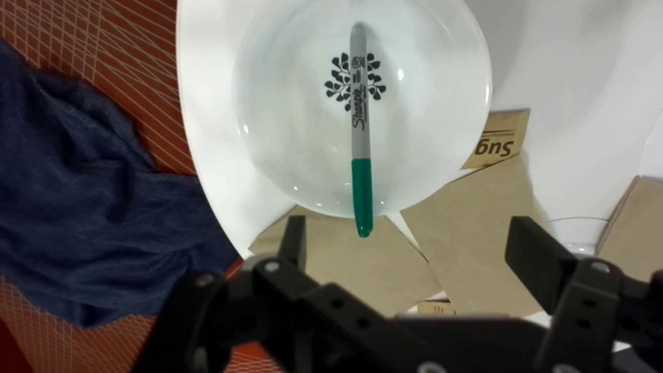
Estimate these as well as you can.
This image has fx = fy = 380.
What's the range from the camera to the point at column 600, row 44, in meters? 0.27 m
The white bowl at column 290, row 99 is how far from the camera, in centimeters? 26 cm
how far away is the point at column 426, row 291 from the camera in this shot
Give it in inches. 15 in
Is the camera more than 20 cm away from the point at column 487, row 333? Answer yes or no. No
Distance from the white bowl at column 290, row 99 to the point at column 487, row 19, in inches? 6 in
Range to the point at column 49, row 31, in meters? 0.52 m
